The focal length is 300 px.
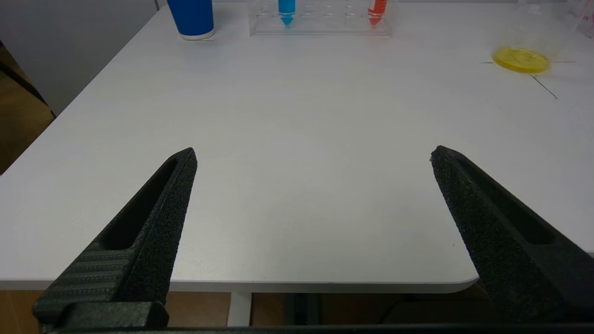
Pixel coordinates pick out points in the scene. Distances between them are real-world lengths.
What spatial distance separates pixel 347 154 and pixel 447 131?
0.119 m

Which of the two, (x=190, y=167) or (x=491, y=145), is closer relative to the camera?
(x=190, y=167)

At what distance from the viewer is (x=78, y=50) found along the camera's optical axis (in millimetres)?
759

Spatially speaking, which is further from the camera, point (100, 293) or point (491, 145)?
point (491, 145)

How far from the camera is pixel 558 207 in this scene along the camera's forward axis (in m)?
0.254

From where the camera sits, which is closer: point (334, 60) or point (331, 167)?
point (331, 167)

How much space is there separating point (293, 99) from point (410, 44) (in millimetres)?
243

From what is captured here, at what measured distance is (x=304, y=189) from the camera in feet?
0.885

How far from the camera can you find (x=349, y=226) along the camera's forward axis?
0.244 metres

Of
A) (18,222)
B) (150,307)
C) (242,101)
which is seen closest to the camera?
(150,307)

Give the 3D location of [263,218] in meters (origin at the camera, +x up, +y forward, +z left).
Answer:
(-0.045, 0.250, 0.025)

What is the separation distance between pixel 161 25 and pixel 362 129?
432 millimetres

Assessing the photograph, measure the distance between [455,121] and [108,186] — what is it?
0.367m

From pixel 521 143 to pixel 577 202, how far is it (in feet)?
0.256

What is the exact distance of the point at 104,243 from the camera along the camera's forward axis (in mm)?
75

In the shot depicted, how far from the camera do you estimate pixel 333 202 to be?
10.22 inches

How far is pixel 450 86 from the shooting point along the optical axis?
390 millimetres

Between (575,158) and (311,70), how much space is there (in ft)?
1.020

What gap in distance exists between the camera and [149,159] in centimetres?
29.9

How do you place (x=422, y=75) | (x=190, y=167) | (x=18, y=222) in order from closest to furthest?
(x=190, y=167) → (x=18, y=222) → (x=422, y=75)

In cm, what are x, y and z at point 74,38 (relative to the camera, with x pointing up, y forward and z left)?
(31.2, 73.3, 54.4)

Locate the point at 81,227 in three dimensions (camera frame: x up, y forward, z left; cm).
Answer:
(-5.2, 24.6, 17.6)

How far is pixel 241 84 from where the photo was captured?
0.395 metres
